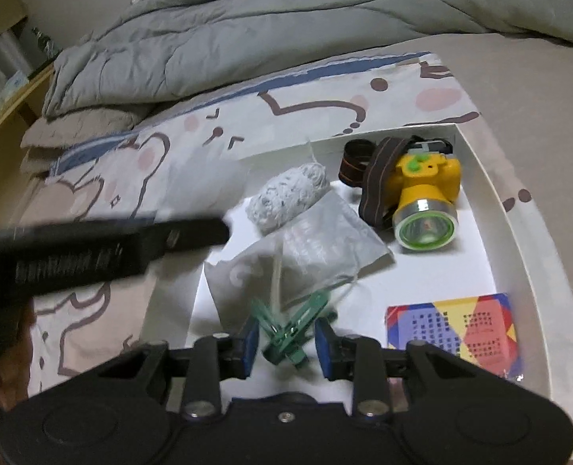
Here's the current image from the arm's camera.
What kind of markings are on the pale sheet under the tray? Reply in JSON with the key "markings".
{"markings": "dark outlined drawings with pink and brown spots"}
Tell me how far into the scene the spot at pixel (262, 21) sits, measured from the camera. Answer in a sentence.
It's roughly 51.8cm from the lens.
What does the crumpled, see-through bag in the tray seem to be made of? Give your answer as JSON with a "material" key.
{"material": "plastic"}
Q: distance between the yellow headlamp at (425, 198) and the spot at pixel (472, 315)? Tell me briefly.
Estimated: 8.7cm.
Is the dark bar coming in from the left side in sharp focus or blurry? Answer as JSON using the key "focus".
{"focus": "blurry"}
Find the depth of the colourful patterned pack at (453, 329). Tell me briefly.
Somewhere near 15.7cm.
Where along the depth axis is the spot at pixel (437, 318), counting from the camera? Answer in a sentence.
It's roughly 16.6cm from the lens.
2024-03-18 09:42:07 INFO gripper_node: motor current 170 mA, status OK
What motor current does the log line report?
The log line reports a motor current of 170 mA.
